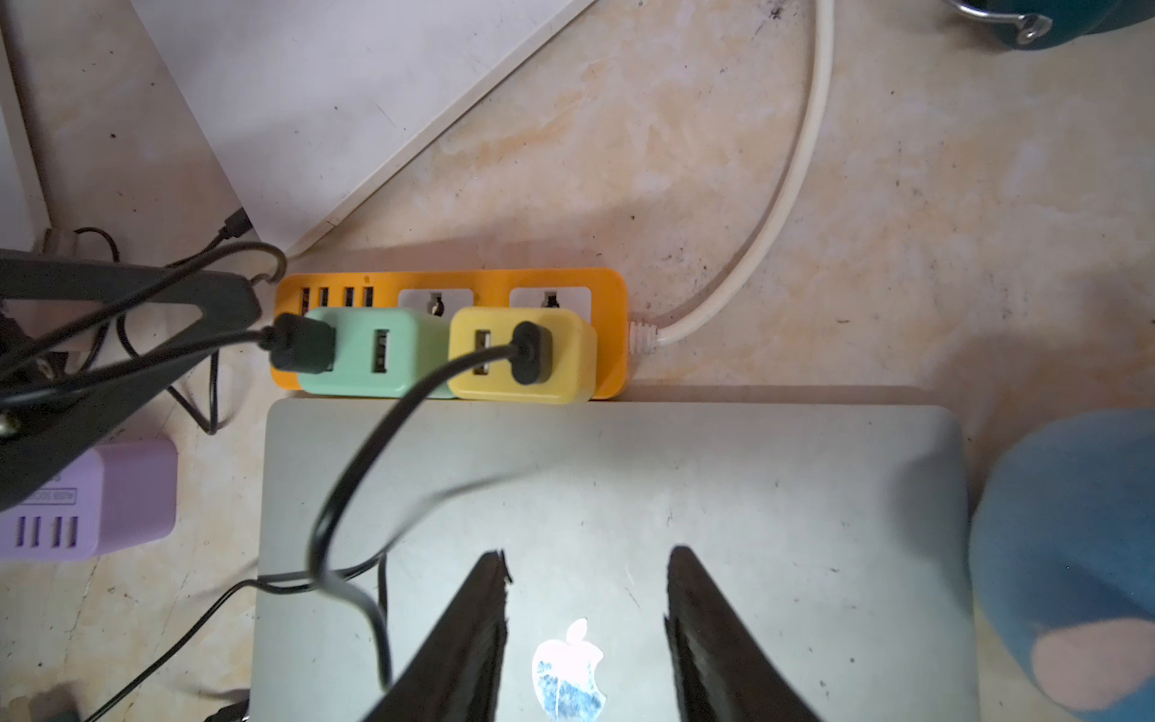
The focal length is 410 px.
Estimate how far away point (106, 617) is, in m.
0.219
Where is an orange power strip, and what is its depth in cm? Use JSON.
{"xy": [307, 292], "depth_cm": 18.7}
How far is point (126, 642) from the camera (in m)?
0.216
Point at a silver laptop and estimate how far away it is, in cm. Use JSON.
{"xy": [812, 500], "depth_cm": 15.9}
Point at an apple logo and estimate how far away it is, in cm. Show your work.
Pixel: (567, 678)
Edge pixels: (532, 673), (594, 669)
Size in pixels = sqrt((594 - 532)^2 + (673 - 669)^2) = 62 px
True size ≈ 2.6 cm
Depth = focal length * true size / size in pixels = 410 * 2.6 / 62 = 17.2 cm
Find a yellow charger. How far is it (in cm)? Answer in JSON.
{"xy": [479, 327], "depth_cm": 12.3}
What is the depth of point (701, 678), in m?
0.077
